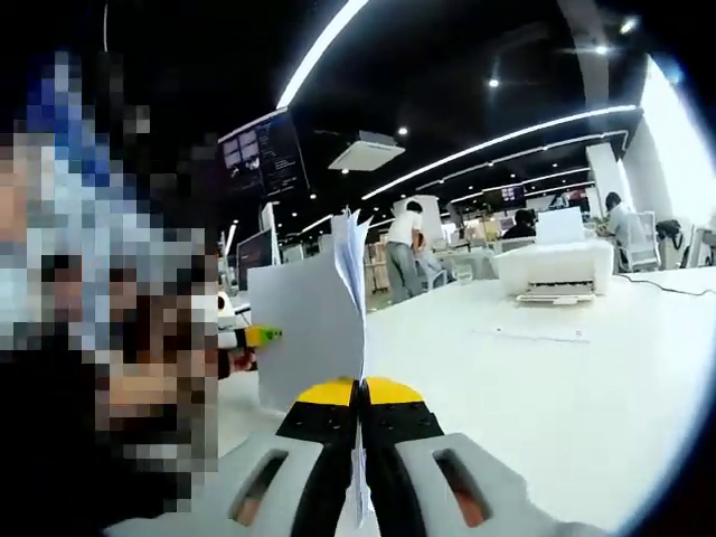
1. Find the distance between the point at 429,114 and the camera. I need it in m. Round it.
About 2.70 metres.
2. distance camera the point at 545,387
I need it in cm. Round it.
About 22 centimetres.
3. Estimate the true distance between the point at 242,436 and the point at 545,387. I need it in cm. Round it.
About 44 centimetres.
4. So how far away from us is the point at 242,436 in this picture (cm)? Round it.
About 25 centimetres.
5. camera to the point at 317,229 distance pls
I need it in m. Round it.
About 5.29 metres.
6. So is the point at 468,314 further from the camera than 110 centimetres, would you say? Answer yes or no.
No.
